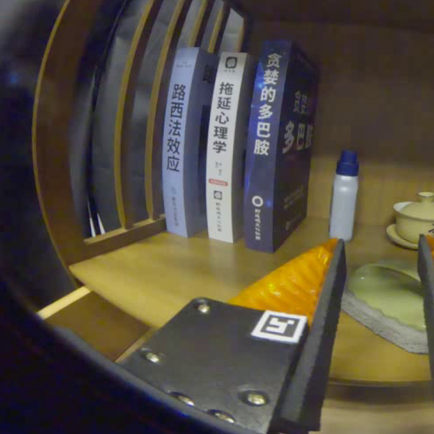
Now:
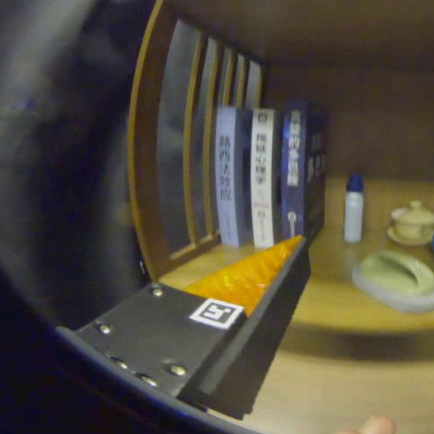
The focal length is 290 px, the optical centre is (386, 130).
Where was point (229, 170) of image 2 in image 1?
[181, 131]
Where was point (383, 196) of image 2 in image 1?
[384, 182]
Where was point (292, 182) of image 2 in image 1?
[261, 151]
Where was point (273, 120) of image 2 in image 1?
[244, 66]
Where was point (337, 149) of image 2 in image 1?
[329, 121]
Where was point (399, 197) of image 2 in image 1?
[403, 185]
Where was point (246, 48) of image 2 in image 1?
out of view
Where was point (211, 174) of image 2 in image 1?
[158, 136]
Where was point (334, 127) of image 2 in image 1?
[326, 94]
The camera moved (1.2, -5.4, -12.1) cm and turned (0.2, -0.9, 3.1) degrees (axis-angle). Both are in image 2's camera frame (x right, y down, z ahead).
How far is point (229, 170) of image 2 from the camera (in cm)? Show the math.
Same point in image 1: (181, 131)
Lens distortion: too large to triangulate
Depth ≈ 38.7 cm
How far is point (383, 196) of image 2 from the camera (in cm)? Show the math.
Same point in image 1: (384, 182)
Lens distortion: too large to triangulate
Depth ≈ 57.2 cm
